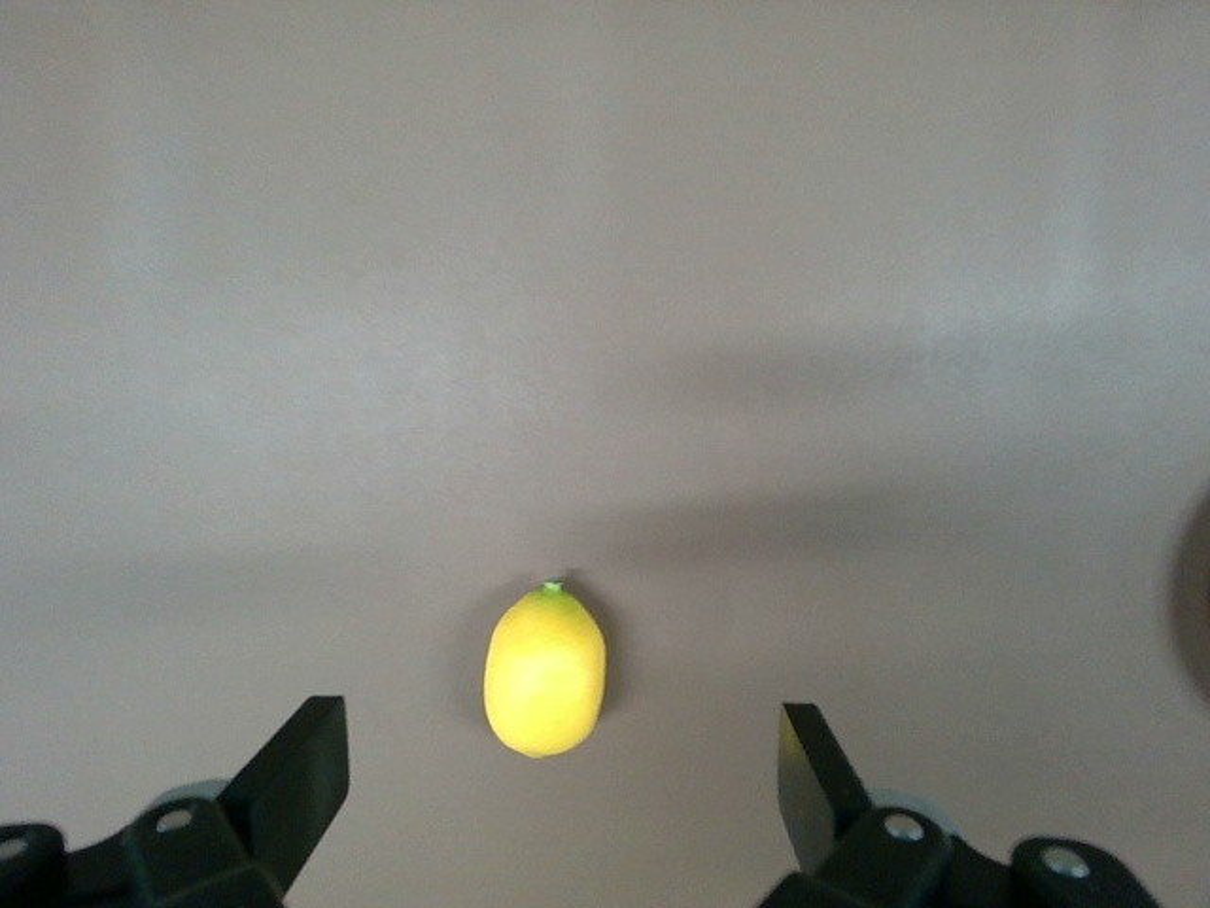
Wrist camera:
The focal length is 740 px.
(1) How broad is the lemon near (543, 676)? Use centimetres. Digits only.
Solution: 6
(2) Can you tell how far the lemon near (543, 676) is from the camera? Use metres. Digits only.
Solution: 0.35
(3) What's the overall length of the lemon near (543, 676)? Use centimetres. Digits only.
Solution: 8
